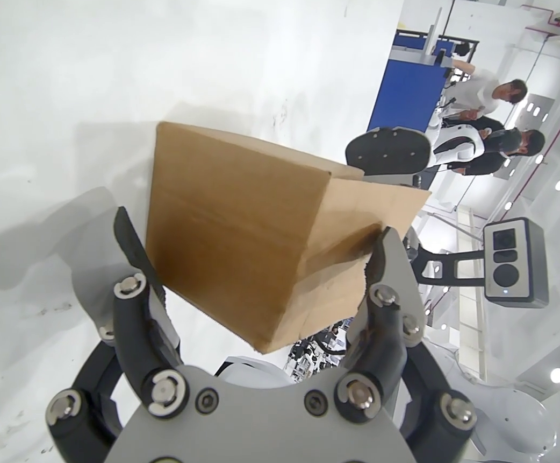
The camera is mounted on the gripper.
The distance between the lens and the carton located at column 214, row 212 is 4 inches.
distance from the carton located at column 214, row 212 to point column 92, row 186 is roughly 2 inches
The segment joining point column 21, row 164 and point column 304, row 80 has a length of 8 inches.
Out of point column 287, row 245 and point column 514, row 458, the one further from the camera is point column 514, row 458.
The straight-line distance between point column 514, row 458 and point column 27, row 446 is 26 inches.
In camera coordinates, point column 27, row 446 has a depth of 4 inches.
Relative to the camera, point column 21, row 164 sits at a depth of 3 inches.
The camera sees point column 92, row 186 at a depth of 4 inches.
